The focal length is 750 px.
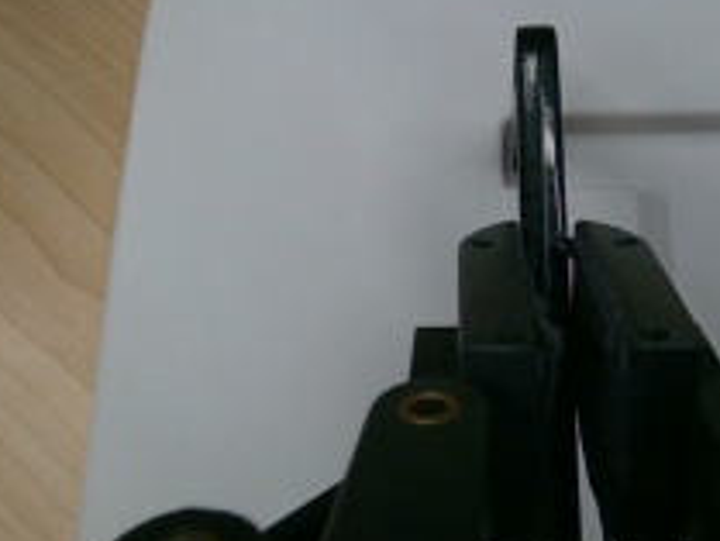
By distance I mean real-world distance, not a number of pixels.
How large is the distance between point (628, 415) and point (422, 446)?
0.023 m

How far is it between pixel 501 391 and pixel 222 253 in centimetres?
9.6

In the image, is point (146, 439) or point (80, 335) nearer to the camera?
point (146, 439)

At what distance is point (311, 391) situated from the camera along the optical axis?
0.151 m

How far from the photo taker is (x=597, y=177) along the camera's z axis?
159 millimetres

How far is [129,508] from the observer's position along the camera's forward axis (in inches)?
5.93

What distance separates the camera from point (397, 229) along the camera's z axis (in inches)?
6.13

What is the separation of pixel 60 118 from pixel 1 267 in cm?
4.0

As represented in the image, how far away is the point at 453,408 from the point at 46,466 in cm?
14.0

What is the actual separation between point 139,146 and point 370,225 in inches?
2.13

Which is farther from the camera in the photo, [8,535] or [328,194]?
[8,535]

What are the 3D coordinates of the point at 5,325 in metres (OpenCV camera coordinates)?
(-0.082, 0.013, 0.194)

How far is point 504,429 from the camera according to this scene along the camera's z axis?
0.252 feet

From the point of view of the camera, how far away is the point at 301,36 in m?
0.170

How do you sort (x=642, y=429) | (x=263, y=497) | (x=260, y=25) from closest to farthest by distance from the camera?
(x=642, y=429)
(x=263, y=497)
(x=260, y=25)

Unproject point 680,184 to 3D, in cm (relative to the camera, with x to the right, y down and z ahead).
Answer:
(7.0, -1.9, 15.5)

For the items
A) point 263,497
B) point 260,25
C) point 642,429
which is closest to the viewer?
point 642,429

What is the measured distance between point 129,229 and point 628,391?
120 mm

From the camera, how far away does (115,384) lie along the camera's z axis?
158mm

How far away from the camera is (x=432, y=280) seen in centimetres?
15.2

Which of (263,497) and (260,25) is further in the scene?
(260,25)

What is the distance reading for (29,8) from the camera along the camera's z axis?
215mm

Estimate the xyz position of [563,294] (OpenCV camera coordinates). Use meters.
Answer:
(0.027, 0.003, 0.095)
